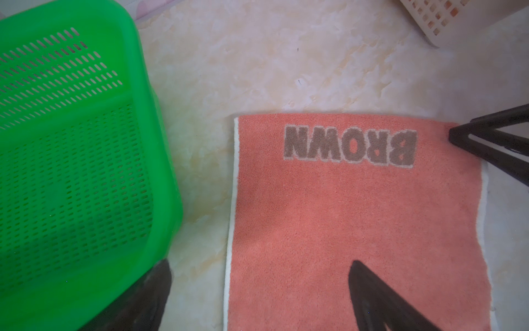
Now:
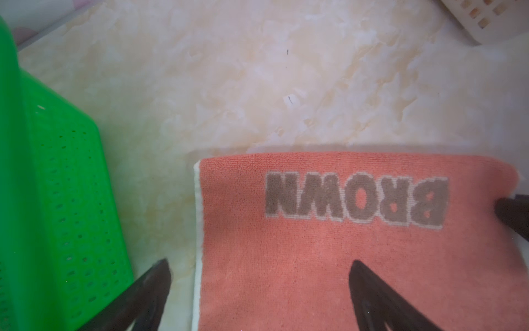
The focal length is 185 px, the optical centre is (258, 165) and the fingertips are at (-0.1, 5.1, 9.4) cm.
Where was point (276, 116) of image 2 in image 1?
[289, 93]
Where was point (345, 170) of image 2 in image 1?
[342, 125]
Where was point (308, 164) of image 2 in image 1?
[315, 120]
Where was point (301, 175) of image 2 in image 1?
[310, 128]
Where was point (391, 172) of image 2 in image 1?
[374, 126]
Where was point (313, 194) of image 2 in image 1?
[319, 142]
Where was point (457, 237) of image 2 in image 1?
[423, 173]
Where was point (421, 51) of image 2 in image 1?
[394, 51]
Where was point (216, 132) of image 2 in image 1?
[244, 103]
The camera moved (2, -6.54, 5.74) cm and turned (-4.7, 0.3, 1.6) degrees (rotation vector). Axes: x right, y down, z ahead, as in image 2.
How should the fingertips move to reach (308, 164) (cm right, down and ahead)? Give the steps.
Same point in image 1: (315, 120)
Lens distortion: small, but non-square pixels can throw off triangulation
Depth ≈ 16.1 cm
Right of the camera = (x - centre x) · depth / focal length = (308 - 258) · 16.1 / 185 = 4.4 cm
Down from the camera = (y - centre y) · depth / focal length = (164 - 165) · 16.1 / 185 = -0.1 cm
From the fingertips = (right, down, depth) - fingertips = (4.4, -0.1, 16.1) - (-0.1, 5.1, 9.4) = (4.5, -5.2, 6.7) cm
Would closing now pinch that exact spot? no
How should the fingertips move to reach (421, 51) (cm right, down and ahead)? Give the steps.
Same point in image 1: (394, 51)
Lens distortion: small, but non-square pixels can throw off triangulation
Depth ≈ 17.5 cm
Right of the camera ≈ 15.6 cm
Down from the camera ≈ -10.0 cm
From the fingertips = (right, down, depth) - fingertips = (15.6, -10.0, 17.5) - (-0.1, 5.1, 9.4) = (15.7, -15.1, 8.1) cm
Would closing now pinch that exact spot? no
